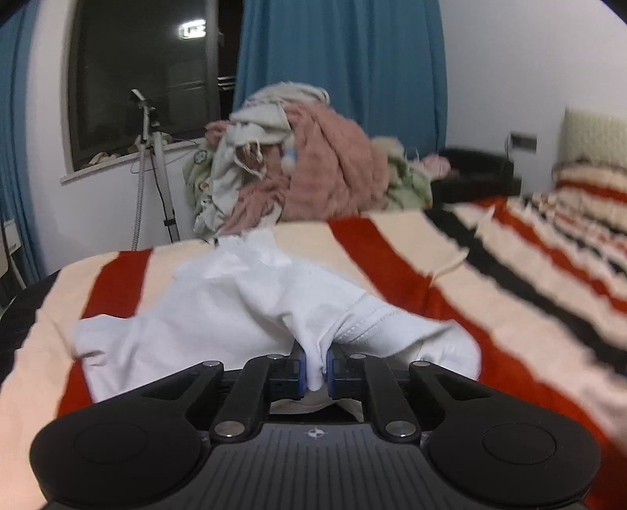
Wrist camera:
Relative to the camera, the striped blanket at (412, 283) sits at a depth of 38cm.
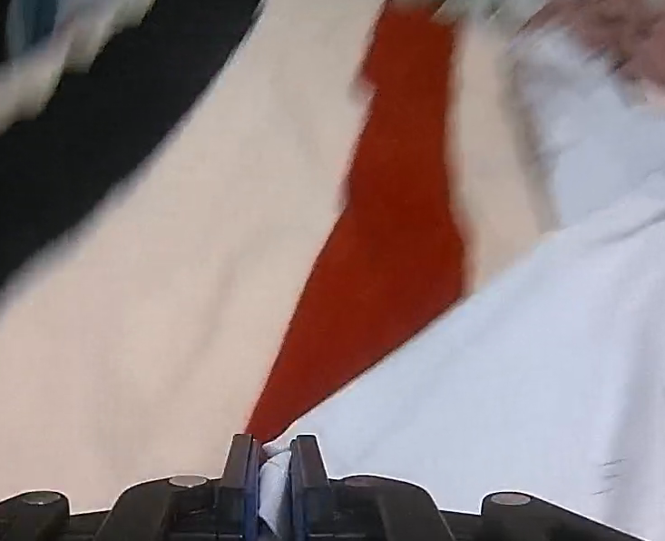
Relative to the camera, pixel (151, 58) sits at a depth of 43cm.
